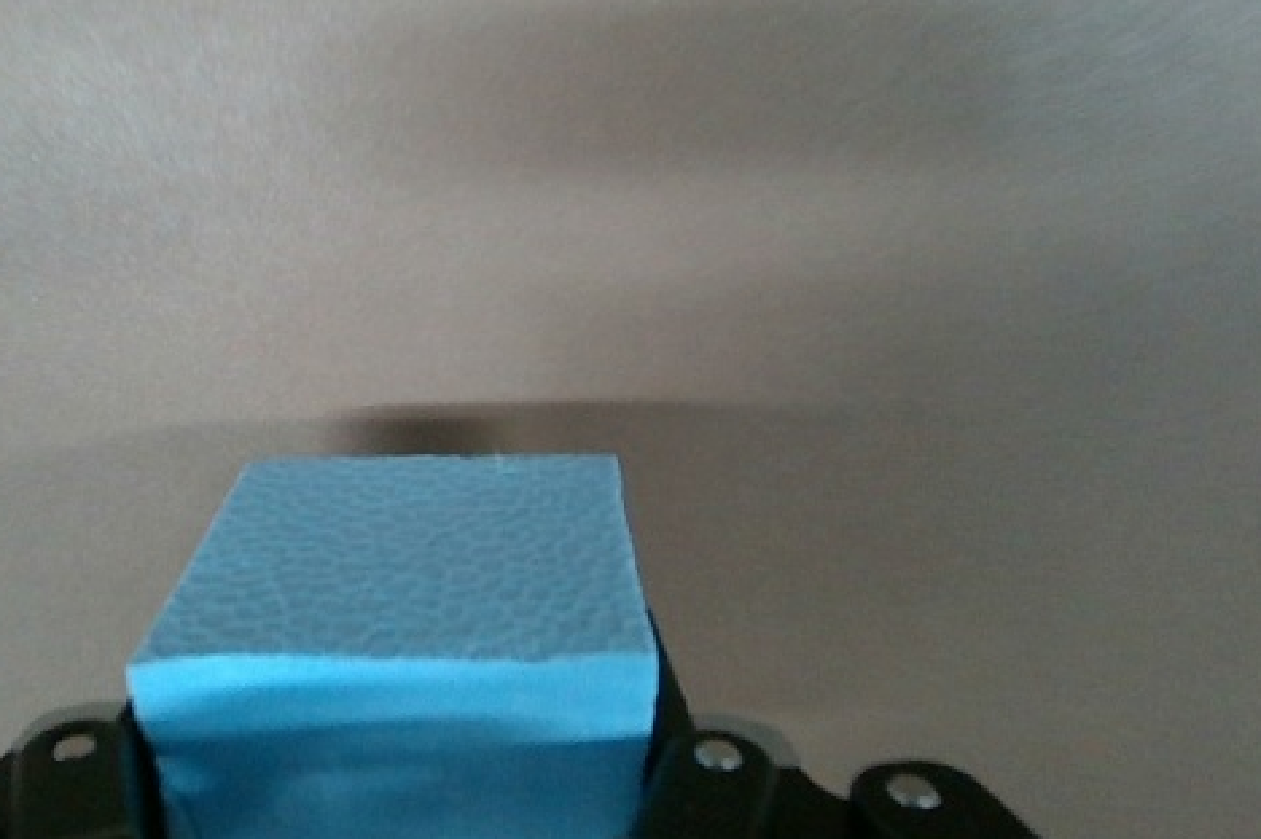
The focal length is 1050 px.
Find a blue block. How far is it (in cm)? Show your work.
Location: (393, 678)
Edge pixels: (133, 696), (654, 696)
Apparent size = 654 - 133 = 521 px
Actual size: about 5.6 cm
Depth = focal length * actual size / apparent size = 1050 * 5.6 / 521 = 11.3 cm
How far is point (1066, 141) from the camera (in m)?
0.18
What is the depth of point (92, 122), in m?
0.18
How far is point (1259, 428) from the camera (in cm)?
18.8
